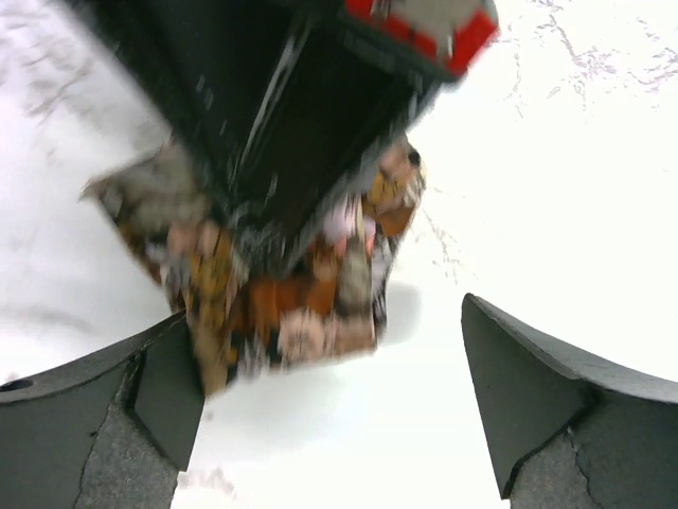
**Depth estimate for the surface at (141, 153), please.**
6.4 inches or so.

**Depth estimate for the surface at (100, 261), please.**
6.5 inches or so.

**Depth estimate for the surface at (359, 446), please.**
7.3 inches or so.

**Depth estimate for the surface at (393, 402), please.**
7.3 inches or so.

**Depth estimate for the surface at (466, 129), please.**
6.7 inches or so.

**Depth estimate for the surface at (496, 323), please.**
4.6 inches or so.

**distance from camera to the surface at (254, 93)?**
I'd estimate 3.2 inches.

